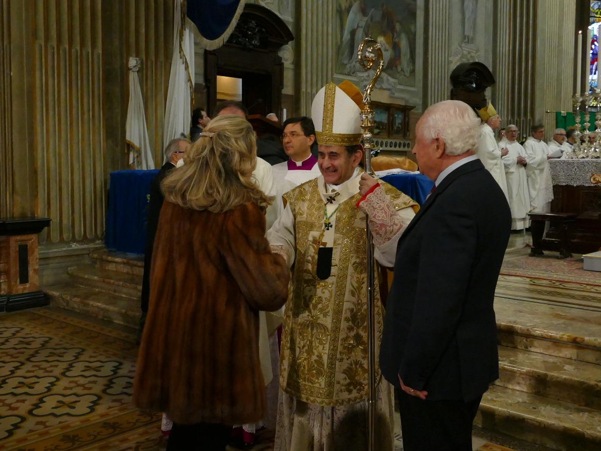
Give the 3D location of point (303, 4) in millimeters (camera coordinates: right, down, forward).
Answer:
(46, -3429, 9641)

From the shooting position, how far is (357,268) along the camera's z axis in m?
2.58

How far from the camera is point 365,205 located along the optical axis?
2.25 meters

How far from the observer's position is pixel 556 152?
37.2 feet

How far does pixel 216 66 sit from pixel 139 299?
13.1 ft

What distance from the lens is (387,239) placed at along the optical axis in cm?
225

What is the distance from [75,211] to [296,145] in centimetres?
394

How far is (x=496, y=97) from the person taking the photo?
15.6m

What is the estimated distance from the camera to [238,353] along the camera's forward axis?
6.75ft

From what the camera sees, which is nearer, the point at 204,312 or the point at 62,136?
the point at 204,312

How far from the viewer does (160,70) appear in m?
7.60

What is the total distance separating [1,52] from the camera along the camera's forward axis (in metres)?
6.66

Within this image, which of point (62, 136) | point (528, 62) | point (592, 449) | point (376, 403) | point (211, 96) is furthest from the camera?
point (528, 62)

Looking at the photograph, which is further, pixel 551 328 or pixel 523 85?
pixel 523 85

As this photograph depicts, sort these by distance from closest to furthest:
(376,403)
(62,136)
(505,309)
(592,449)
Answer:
(376,403) → (592,449) → (505,309) → (62,136)

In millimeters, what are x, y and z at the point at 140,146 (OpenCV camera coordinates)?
(-1886, -924, 7232)

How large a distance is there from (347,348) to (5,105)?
566 centimetres

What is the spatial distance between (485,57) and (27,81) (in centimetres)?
1155

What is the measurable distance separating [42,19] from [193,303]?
223 inches

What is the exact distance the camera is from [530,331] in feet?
12.9

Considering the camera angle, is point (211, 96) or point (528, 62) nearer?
point (211, 96)

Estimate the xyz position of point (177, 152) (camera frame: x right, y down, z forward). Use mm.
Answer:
(-853, -510, 4286)

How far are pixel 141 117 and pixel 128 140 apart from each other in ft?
1.08
